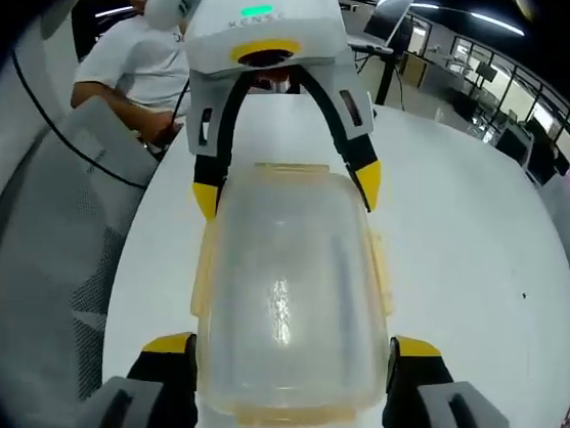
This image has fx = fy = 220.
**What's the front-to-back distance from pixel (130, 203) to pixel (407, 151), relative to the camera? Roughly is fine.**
8 cm

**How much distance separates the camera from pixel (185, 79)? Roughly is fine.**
61 cm

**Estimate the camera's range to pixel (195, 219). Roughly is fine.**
23 cm

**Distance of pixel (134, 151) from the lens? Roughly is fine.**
26 cm

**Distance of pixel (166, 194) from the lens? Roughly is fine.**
26 cm

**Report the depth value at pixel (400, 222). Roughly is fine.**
24 cm

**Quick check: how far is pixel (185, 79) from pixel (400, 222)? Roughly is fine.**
79 cm

